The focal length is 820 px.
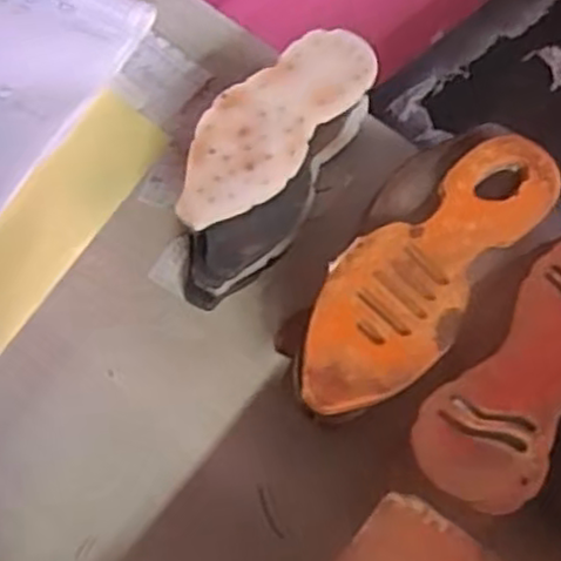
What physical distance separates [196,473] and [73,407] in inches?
4.88

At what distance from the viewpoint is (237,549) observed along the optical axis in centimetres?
69.9

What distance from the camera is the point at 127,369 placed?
2.412ft

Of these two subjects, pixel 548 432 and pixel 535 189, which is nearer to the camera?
pixel 548 432

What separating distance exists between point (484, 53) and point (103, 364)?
0.861 metres

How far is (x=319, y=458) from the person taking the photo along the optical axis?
723mm

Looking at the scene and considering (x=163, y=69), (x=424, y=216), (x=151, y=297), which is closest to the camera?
(x=424, y=216)

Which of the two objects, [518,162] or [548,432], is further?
[518,162]

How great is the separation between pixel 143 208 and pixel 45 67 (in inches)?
7.66

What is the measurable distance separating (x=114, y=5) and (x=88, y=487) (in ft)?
1.621

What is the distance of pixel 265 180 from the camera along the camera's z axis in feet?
2.263

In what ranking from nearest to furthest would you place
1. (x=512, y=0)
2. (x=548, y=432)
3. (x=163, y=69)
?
(x=548, y=432) < (x=163, y=69) < (x=512, y=0)

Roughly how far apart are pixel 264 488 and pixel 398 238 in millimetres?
248

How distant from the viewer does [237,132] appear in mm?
710

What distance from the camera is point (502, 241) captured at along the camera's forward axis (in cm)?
67.5

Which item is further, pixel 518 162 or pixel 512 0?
pixel 512 0

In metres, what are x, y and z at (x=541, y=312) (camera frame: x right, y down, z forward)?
(0.203, 0.025, 0.653)

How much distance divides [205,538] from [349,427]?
0.155 m

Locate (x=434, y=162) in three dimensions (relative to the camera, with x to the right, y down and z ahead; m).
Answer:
(0.135, -0.104, 0.722)

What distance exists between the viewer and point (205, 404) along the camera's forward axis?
0.733 metres

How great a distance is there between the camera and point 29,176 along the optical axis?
784 mm

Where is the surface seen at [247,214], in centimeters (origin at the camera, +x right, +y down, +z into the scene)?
(-2.9, -5.6, 69.1)

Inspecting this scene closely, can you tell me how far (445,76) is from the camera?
125.4cm
